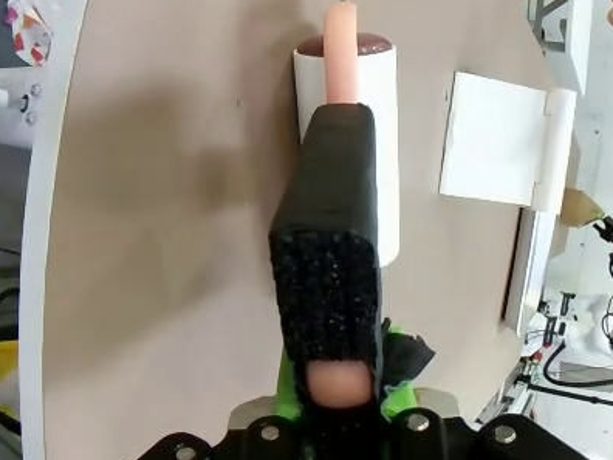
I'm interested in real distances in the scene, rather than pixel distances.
The segment joining the spot at pixel x=550, y=174 and the spot at pixel x=491, y=233 has a length of 222mm.
From the camera's viewpoint, the farther of the spot at pixel x=397, y=412 and the spot at pixel x=550, y=174 is the spot at pixel x=550, y=174.
Relative to the spot at pixel x=246, y=267, the spot at pixel x=491, y=233 is further back by 414mm.
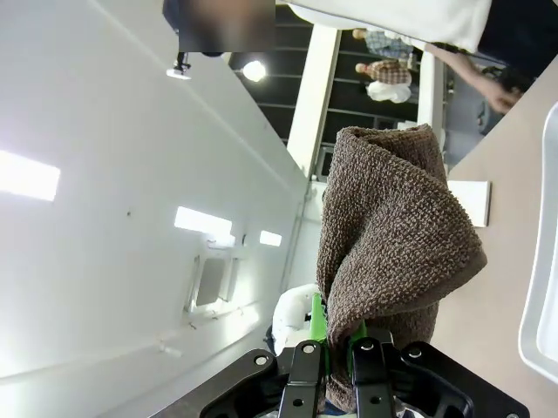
The segment joining the spot at pixel x=258, y=274 and the spot at pixel x=487, y=116 has a length of 3645mm.
From the camera's viewpoint, the farther of the spot at pixel x=123, y=347 and the spot at pixel x=244, y=257 is the spot at pixel x=244, y=257.
Relative to the spot at pixel x=432, y=247, the spot at pixel x=221, y=305 is further back by 3491mm.
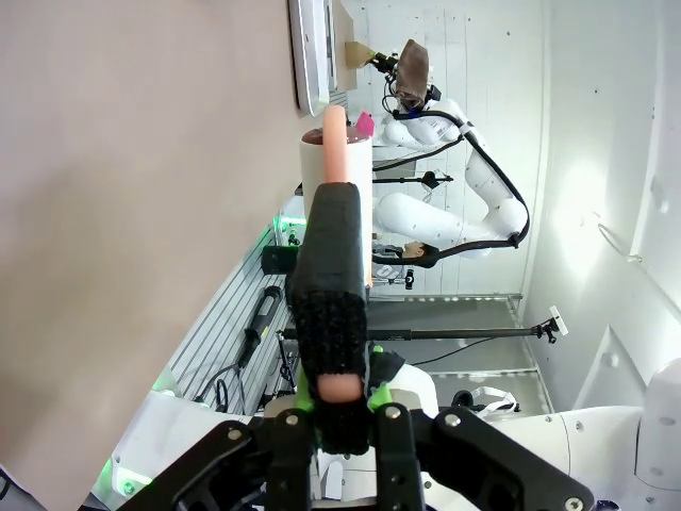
The segment joining the spot at pixel x=183, y=268 and the spot at pixel x=214, y=449 has a length of 293mm.
From the camera's viewpoint, the farther of the spot at pixel x=517, y=347 and the spot at pixel x=655, y=98 is the spot at pixel x=517, y=347.
Relative to the spot at pixel x=183, y=268, the spot at pixel x=580, y=254 is further back by 2705mm.
